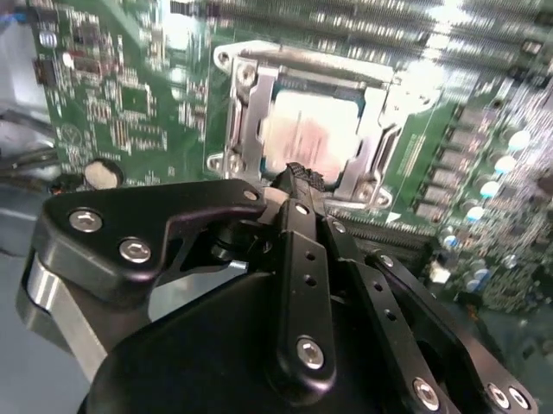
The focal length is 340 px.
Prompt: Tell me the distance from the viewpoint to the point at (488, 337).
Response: 0.195 meters

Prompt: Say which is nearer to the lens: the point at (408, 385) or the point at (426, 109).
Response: The point at (408, 385)

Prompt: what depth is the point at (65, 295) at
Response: 0.067 meters

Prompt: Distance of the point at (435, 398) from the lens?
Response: 0.065 meters

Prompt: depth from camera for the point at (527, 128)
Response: 0.156 meters

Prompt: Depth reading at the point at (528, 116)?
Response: 0.153 meters

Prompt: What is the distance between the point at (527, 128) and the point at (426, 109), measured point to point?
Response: 0.047 meters

